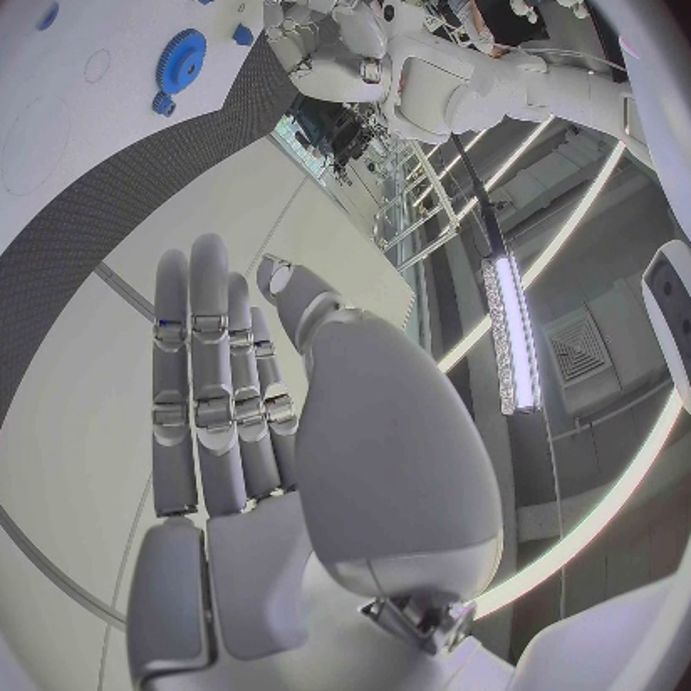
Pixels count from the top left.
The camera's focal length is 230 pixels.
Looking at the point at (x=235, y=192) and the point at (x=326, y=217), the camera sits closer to the point at (x=235, y=192).
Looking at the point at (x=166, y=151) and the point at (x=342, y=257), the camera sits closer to the point at (x=166, y=151).
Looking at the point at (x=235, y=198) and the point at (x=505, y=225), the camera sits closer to the point at (x=235, y=198).
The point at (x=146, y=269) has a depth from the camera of 86 cm.
